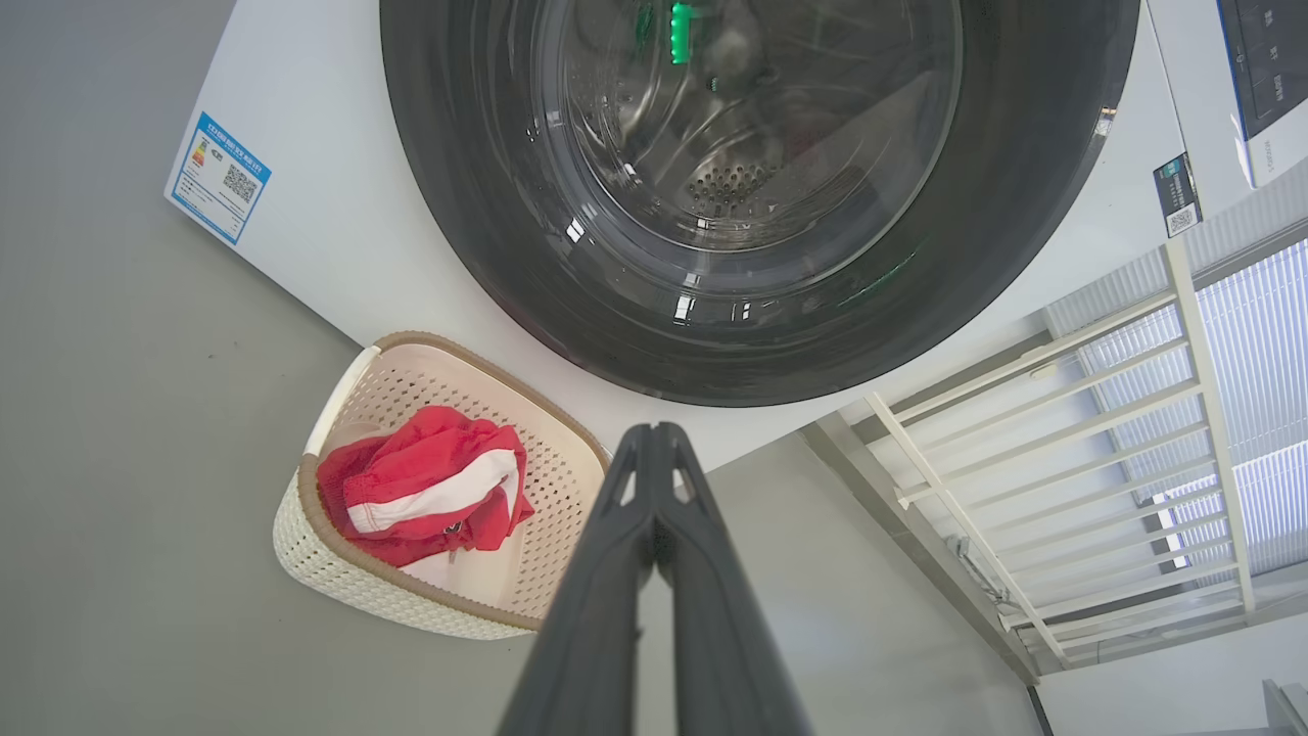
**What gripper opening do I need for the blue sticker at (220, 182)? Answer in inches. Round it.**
3

